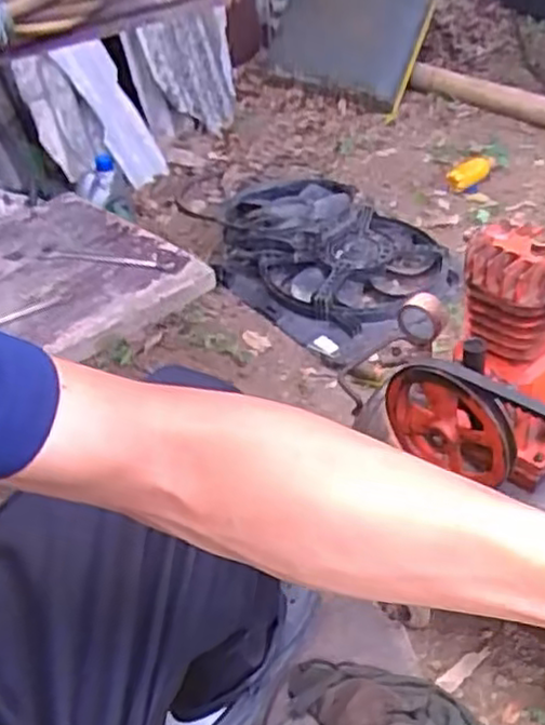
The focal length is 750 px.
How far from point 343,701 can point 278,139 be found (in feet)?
5.580

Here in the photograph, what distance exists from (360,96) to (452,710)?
1.940m

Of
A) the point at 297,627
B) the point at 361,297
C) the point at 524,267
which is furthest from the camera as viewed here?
the point at 361,297

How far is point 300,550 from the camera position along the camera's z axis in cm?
31.8

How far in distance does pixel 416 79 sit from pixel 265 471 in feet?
7.695

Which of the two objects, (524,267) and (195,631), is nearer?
(195,631)

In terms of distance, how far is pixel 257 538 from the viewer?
327 millimetres

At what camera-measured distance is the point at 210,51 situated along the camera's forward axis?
2166mm

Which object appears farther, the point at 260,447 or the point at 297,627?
the point at 297,627

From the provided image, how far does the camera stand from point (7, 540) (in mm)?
507

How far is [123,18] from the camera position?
0.986 meters

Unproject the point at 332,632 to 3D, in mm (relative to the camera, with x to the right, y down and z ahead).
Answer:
(83, 371, 984)

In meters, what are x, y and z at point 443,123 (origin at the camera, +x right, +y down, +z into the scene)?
(0.552, -0.729, 2.408)

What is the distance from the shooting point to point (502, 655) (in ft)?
3.022

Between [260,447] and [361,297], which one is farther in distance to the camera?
[361,297]

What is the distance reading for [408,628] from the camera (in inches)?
38.43

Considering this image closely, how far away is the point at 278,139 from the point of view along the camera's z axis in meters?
2.236

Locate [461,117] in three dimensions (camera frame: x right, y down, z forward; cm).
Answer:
(60.1, -74.5, 238.5)

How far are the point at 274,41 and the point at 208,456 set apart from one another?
8.335 ft

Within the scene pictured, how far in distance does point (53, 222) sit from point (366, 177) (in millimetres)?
1225

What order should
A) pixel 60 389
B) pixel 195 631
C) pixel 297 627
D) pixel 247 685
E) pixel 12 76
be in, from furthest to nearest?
pixel 12 76
pixel 297 627
pixel 247 685
pixel 195 631
pixel 60 389

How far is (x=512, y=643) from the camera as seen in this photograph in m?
0.928

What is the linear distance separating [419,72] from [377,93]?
14.1 cm
